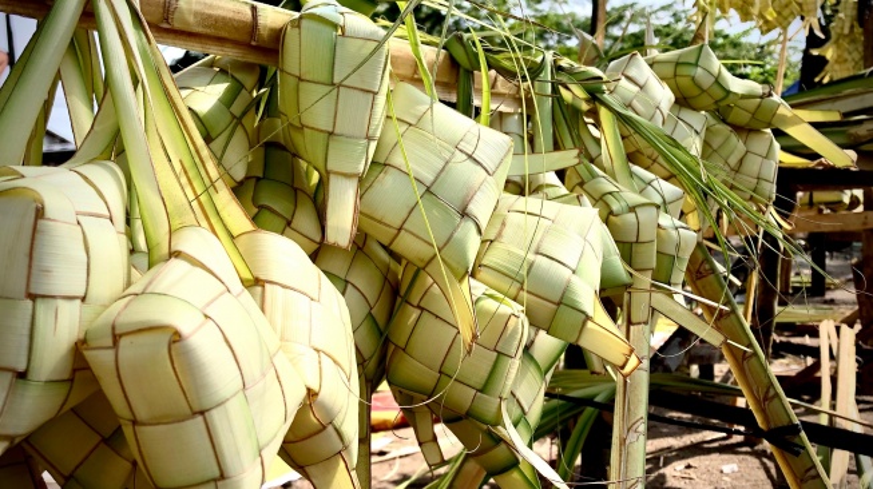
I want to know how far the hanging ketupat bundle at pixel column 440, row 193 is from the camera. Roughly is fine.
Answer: 78 centimeters
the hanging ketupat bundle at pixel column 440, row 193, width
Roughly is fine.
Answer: 8 centimeters
